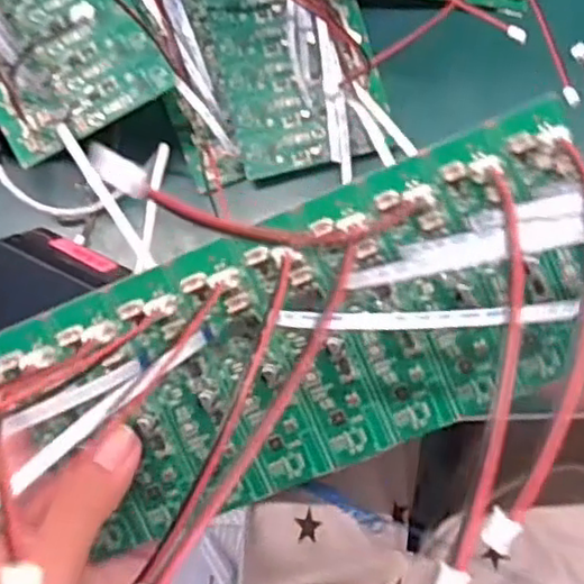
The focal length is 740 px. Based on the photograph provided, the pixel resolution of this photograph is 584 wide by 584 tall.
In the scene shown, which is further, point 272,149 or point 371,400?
point 272,149

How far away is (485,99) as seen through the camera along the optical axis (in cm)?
41.9

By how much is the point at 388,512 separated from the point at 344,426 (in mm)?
338

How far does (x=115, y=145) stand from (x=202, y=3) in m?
0.095

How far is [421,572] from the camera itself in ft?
1.716

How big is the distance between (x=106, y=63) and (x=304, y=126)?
10.5 cm

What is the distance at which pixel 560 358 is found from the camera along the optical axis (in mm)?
231

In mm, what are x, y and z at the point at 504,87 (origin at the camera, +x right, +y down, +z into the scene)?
(124, -120, 414)

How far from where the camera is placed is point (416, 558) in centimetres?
52.7

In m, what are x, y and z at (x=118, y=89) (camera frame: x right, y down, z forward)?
(-0.084, -0.099, 0.357)

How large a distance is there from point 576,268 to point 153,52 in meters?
0.234

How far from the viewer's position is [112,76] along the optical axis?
1.173ft

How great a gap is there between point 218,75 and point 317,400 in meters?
0.228

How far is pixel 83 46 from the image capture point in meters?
0.362

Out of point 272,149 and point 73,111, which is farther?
point 272,149

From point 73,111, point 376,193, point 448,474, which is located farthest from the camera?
point 448,474

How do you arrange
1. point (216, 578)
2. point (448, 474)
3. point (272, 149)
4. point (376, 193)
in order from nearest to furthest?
point (376, 193) → point (272, 149) → point (216, 578) → point (448, 474)

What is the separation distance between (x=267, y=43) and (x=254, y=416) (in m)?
0.236

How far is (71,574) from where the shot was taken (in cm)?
23.9

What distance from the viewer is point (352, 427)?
9.57 inches

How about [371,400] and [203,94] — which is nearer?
[371,400]

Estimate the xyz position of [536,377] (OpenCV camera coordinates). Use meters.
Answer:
(0.078, 0.027, 0.233)

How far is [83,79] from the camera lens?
0.357 meters
